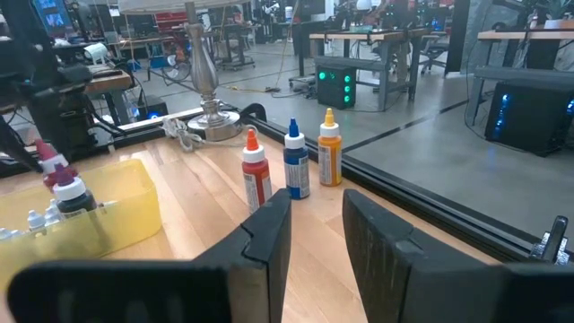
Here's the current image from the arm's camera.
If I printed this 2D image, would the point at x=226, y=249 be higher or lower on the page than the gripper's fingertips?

Lower.

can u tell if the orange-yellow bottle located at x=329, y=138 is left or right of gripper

Right.

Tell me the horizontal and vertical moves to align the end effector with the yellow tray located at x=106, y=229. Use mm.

Left 219 millimetres / down 136 millimetres.

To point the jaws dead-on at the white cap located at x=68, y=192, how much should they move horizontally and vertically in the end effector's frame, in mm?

Left 250 millimetres / down 87 millimetres.

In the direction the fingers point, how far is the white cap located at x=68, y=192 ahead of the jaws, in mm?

187 millimetres.

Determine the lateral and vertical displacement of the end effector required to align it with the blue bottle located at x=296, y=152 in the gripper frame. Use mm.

Right 4 millimetres / down 74 millimetres.

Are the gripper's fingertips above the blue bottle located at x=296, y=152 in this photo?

No.

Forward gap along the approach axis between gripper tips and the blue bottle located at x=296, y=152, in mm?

282 millimetres.

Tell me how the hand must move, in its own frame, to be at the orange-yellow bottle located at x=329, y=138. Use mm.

Right 54 millimetres / down 63 millimetres / forward 316 millimetres.

